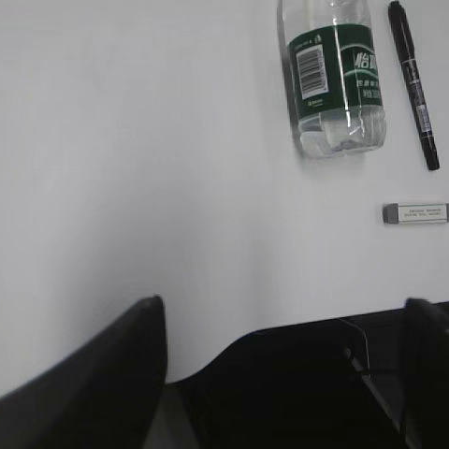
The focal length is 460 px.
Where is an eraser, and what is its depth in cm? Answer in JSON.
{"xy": [396, 214], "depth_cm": 35.5}
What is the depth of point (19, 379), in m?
0.270
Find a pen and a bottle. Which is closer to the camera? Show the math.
Pen: pixel (398, 18), depth ≈ 36.5 cm
Bottle: pixel (326, 32), depth ≈ 29.1 cm
Comparison: 29.1 < 36.5
Closer: bottle
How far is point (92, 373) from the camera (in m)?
0.082
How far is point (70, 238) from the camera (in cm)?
28.3
